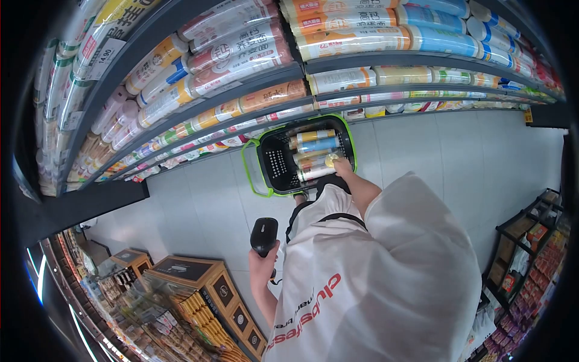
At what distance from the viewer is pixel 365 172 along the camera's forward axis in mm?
1386

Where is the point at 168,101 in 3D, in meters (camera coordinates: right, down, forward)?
(-0.324, -0.192, 0.364)

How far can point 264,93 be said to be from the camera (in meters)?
0.611

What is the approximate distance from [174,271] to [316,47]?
7.530 feet

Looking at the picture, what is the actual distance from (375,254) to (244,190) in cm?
146.0

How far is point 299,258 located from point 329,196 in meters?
0.205

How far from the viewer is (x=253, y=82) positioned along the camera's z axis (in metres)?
0.387

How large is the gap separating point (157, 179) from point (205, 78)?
2.180 m

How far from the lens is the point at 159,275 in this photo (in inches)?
53.36

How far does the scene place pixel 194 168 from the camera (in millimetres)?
1659

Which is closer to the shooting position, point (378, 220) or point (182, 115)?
point (378, 220)

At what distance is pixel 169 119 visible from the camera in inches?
16.96

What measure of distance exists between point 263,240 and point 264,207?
111.7 centimetres

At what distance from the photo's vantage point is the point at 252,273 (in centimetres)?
37.9

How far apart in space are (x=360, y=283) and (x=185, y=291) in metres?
1.712

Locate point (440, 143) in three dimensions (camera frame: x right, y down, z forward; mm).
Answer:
(1281, -293, 1227)

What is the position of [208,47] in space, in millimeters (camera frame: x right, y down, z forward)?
(-219, -329, 344)

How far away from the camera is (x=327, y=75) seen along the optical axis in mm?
575

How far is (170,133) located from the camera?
715mm
